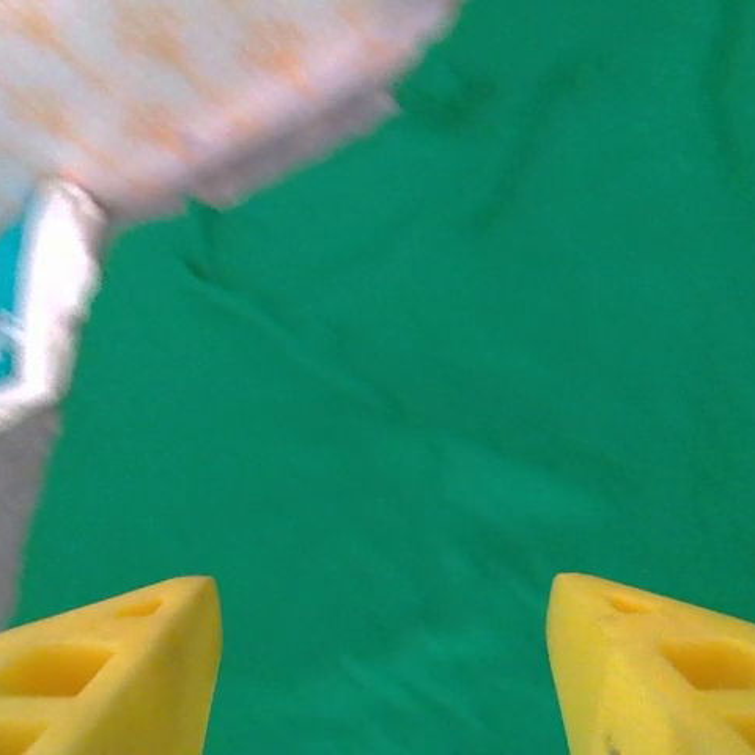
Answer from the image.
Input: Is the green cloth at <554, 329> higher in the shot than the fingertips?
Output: Yes.
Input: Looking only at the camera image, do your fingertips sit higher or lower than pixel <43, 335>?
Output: The fingertips are lower in the camera image.
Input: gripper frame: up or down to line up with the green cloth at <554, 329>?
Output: You'd move down.
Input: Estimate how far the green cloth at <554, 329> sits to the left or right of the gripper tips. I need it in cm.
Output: Roughly 8.3 centimetres right.
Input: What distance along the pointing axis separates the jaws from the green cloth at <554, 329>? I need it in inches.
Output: Still 8.2 inches.
